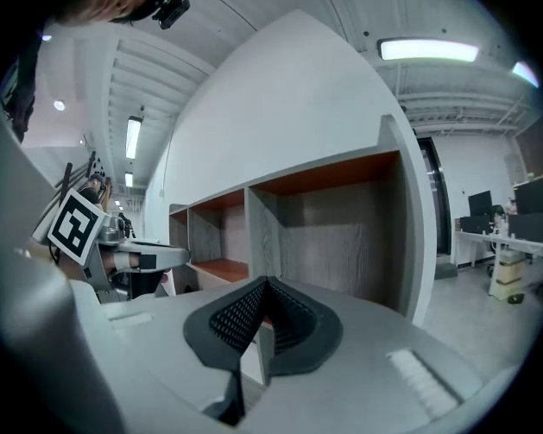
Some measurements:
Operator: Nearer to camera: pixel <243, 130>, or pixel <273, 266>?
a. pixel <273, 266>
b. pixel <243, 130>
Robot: a
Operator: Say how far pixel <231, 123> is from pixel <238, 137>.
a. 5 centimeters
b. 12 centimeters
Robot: b
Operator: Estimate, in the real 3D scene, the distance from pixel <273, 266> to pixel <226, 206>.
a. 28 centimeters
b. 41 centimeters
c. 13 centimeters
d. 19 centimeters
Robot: a
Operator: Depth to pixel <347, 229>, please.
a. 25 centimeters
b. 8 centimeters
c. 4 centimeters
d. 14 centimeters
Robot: a
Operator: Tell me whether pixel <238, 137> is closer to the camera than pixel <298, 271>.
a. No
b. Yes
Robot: a
